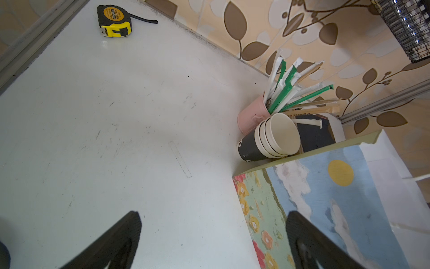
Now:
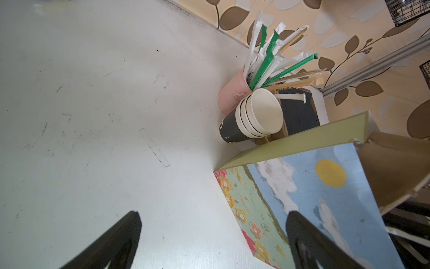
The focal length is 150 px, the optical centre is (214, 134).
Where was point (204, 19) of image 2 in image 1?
[228, 51]
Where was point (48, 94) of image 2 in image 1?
[103, 107]
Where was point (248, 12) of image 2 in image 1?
[267, 46]
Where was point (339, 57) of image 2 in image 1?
[357, 87]
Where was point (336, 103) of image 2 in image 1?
[356, 132]
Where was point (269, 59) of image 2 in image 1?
[288, 88]
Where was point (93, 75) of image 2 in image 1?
[137, 94]
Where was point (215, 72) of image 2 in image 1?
[236, 96]
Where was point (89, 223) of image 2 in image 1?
hidden
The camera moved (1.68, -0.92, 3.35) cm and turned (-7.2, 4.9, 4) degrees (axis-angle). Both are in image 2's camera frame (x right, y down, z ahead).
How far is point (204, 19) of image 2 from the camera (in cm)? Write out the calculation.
In image 1: (228, 51)
Lens distortion: small, but non-square pixels can throw off triangulation
Depth by eye ≈ 49.7 cm
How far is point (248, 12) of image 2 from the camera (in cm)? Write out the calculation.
In image 1: (267, 46)
Lens distortion: small, but non-square pixels can throw off triangulation
Depth by eye ≈ 48.5 cm
